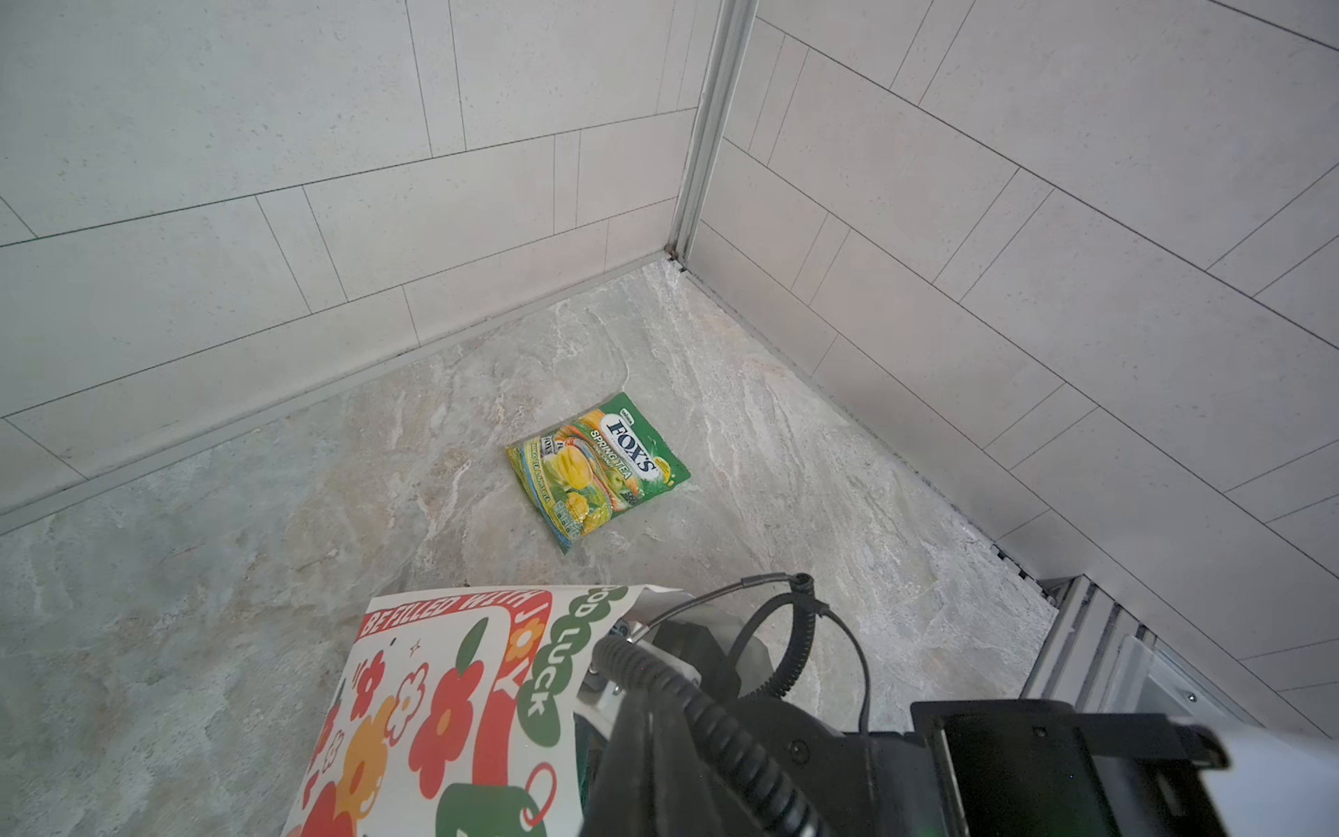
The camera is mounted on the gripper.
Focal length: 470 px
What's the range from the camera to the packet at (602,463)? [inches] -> Close to 20.0 inches.
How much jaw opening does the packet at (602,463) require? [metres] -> About 0.116 metres across.
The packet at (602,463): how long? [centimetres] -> 16.4 centimetres, roughly.
